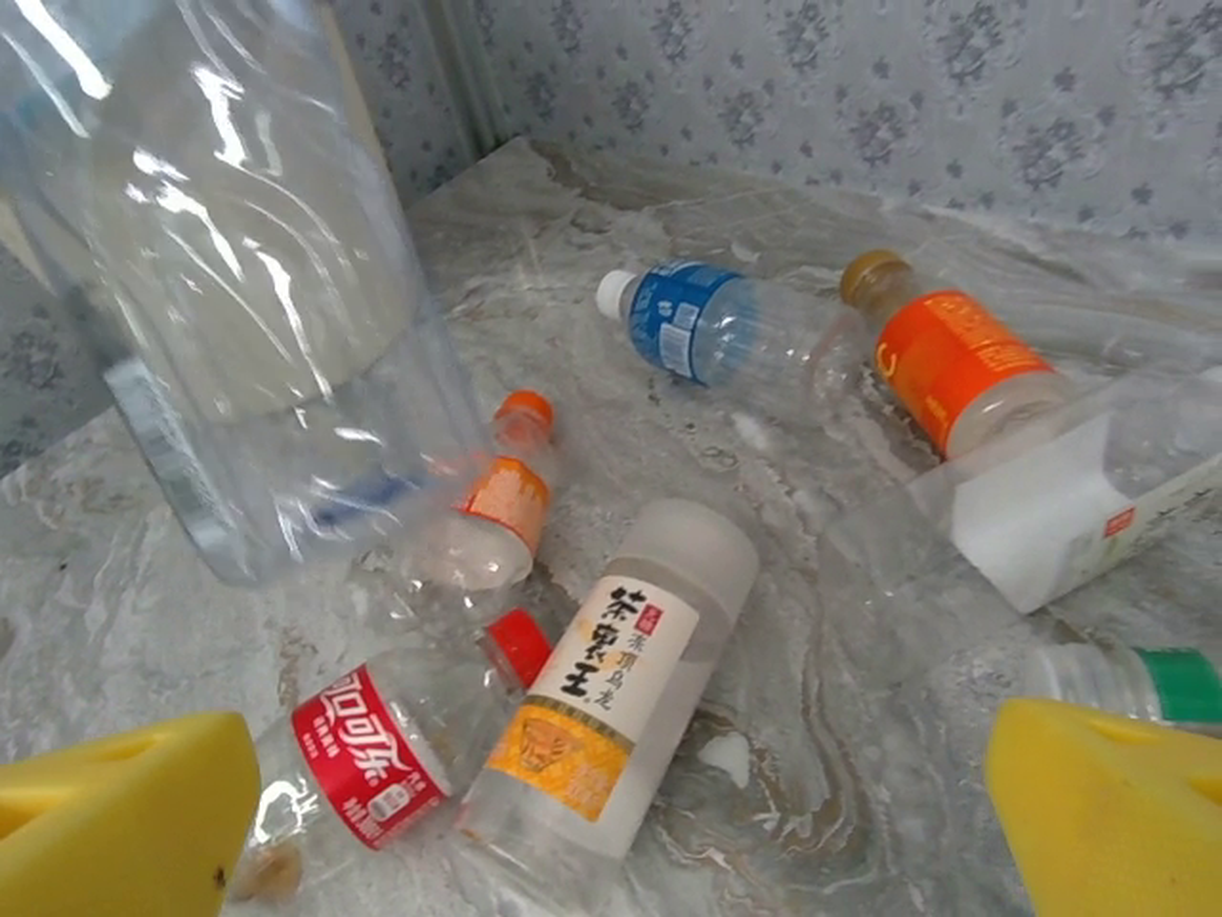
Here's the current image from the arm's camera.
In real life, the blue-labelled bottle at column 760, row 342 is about 16.1 cm long.
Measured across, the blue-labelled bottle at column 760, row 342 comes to 6.0 cm.
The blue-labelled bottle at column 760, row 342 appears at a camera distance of 37.4 cm.
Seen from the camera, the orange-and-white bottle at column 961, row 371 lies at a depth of 32.6 cm.
